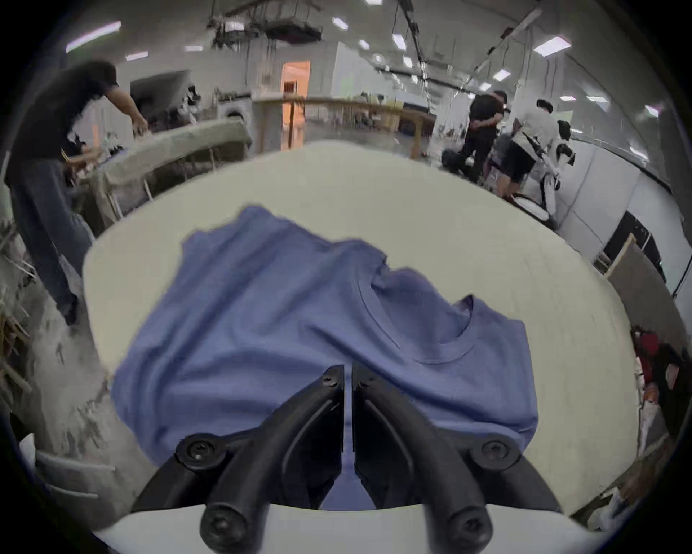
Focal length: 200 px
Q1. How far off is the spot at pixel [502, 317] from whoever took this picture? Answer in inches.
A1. Around 7.8 inches.

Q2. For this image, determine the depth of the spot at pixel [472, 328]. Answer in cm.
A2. The camera is 18.3 centimetres from the spot at pixel [472, 328].

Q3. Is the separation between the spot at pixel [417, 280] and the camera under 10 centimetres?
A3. no

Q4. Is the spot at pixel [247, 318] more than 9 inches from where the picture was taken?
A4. no

